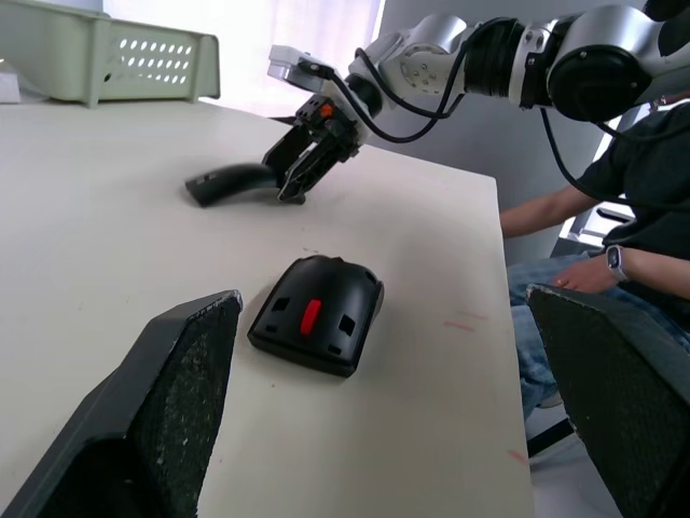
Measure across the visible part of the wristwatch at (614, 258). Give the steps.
True size ≈ 6.9 cm
Edges: (612, 246), (619, 281)
Size in the image = √((619 - 612)² + (281 - 246)²) = 36 px
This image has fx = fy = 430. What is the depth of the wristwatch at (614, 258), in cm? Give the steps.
Distance = focal length · true size / size in the image = 430 · 6.9 / 36 = 82.4 cm
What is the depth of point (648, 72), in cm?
30.3
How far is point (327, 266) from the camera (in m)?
0.257
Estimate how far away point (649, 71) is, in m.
0.303
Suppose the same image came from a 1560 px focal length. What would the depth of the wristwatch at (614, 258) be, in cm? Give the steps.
Distance = focal length · true size / size in the image = 1560 · 6.9 / 36 = 299.0 cm
